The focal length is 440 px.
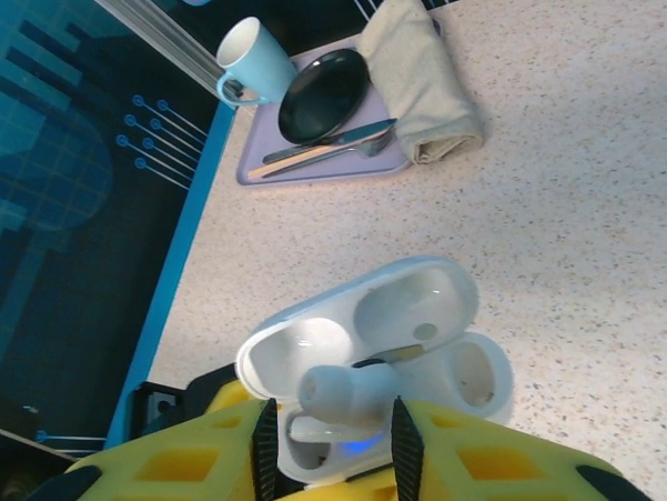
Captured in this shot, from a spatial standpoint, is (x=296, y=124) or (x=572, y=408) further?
(x=296, y=124)

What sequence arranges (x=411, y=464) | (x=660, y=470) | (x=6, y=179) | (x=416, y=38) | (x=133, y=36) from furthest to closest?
(x=133, y=36)
(x=6, y=179)
(x=416, y=38)
(x=660, y=470)
(x=411, y=464)

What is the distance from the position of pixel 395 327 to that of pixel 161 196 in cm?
69.2

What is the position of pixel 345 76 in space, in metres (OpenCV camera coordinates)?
(0.017, -0.238, 0.597)

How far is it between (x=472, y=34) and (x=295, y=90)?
253 mm

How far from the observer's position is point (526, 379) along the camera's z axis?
0.349m

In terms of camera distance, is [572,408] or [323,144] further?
[323,144]

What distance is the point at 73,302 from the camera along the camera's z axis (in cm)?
62.5

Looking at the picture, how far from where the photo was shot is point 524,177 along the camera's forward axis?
41.4 cm

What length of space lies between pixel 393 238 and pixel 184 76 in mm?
532

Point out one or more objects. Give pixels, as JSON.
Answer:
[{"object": "white earbud", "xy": [354, 392]}, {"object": "open case", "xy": [460, 367]}]

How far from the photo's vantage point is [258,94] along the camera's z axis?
26.62 inches

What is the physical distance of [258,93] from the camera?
666 millimetres

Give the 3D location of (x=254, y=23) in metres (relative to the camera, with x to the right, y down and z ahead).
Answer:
(-0.111, -0.317, 0.611)

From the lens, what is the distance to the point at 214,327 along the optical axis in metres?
0.589

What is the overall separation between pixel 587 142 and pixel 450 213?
0.445ft

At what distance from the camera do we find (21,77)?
57.5 centimetres

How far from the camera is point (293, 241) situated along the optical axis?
22.11 inches
